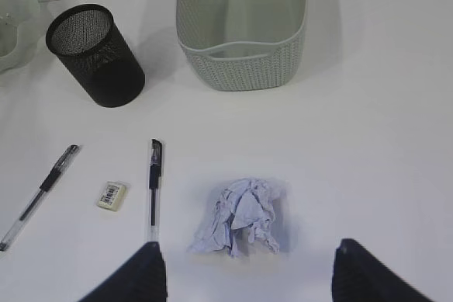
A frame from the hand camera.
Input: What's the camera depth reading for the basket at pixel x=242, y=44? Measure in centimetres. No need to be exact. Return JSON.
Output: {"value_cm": 40}
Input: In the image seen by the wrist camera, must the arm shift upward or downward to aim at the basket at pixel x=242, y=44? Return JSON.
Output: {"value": "up"}
